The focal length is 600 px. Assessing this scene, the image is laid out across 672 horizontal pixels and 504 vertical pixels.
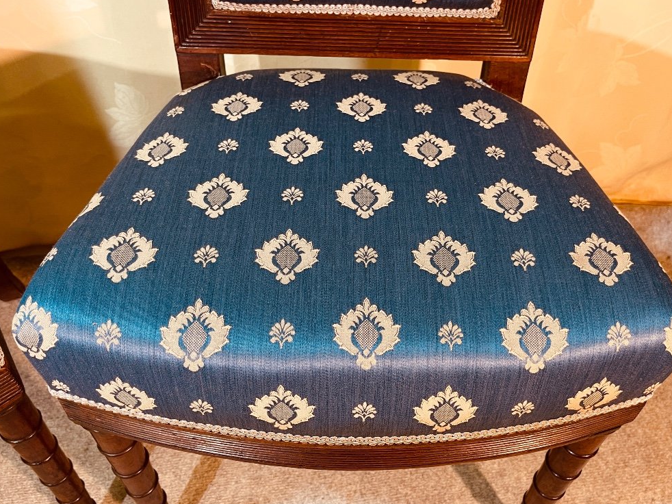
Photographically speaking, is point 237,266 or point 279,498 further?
point 279,498

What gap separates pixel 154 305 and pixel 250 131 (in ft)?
0.64

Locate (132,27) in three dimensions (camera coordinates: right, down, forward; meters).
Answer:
(-0.27, -0.30, 0.80)

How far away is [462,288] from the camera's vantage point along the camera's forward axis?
42cm

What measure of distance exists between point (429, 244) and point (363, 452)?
175 millimetres

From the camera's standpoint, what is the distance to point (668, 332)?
415mm

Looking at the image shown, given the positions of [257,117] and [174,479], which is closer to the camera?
[257,117]

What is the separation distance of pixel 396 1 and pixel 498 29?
11 cm

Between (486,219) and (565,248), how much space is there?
0.21ft

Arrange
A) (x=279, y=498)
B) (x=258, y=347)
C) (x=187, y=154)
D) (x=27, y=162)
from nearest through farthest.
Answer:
(x=258, y=347), (x=187, y=154), (x=279, y=498), (x=27, y=162)

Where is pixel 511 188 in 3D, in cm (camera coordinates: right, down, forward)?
(14, -5, 48)

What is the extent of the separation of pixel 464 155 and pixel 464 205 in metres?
0.07

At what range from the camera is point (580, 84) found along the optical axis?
93cm

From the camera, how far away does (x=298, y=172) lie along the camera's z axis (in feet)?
1.63

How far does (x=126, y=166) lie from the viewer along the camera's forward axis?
1.72ft

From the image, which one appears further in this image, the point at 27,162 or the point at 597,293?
the point at 27,162

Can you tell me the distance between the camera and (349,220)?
0.46m

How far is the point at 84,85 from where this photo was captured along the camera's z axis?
857 mm

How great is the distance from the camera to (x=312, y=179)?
1.61 ft

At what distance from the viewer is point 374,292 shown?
42 cm

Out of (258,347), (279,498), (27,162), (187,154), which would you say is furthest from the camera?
(27,162)

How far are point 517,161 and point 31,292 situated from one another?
40 cm

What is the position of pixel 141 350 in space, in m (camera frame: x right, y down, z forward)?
(-0.13, 0.07, 0.41)
